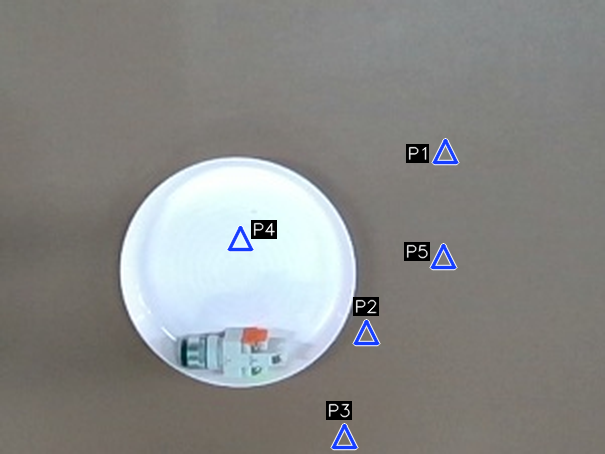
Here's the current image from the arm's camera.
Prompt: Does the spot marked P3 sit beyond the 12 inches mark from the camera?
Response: yes

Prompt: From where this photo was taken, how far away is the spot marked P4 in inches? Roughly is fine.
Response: 24

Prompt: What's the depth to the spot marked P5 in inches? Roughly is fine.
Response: 24

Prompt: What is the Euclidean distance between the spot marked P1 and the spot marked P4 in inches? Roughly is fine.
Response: 7

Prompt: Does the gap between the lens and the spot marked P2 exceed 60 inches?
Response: no

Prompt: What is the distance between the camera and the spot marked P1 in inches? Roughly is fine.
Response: 24

